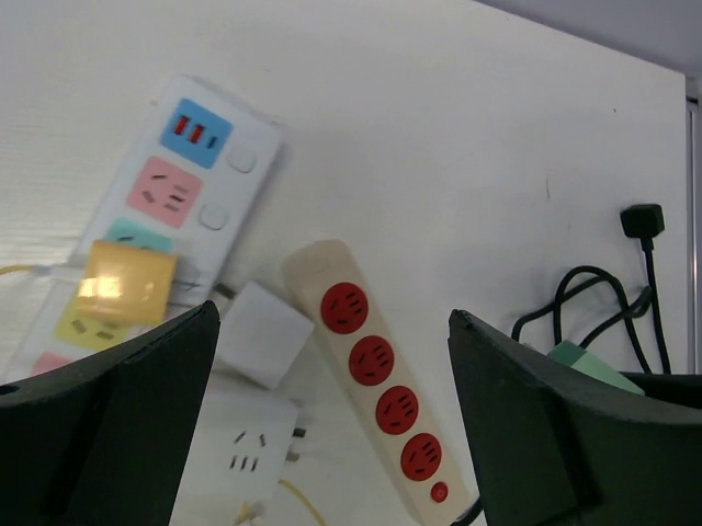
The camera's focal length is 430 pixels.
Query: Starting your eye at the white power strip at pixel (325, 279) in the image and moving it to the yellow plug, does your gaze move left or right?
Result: left
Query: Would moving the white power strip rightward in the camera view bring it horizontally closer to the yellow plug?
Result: no
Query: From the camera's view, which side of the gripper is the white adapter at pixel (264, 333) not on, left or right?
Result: right
